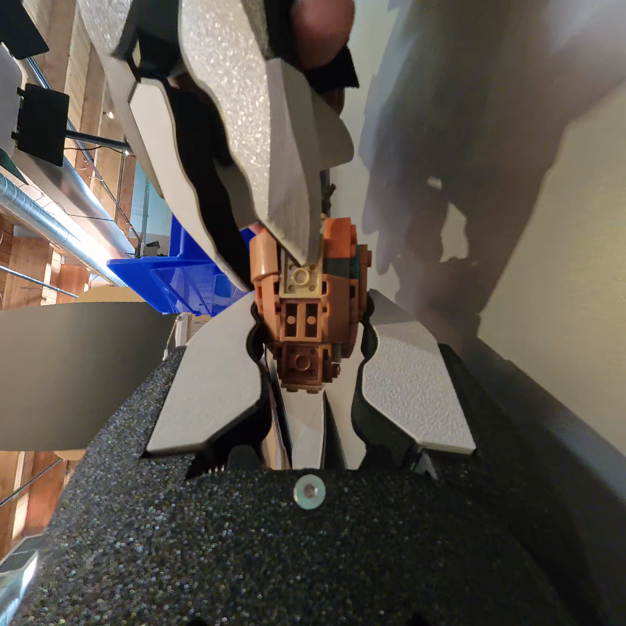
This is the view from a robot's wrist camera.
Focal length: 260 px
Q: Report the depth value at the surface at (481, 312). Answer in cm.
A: Roughly 10.8 cm from the viewpoint.
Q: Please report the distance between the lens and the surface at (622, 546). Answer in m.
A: Around 0.069 m.
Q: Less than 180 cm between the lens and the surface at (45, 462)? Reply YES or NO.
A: NO
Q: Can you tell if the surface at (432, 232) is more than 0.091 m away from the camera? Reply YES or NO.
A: YES
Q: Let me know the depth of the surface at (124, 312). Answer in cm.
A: Approximately 55.8 cm.
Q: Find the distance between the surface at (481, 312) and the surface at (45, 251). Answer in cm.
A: roughly 532.2 cm
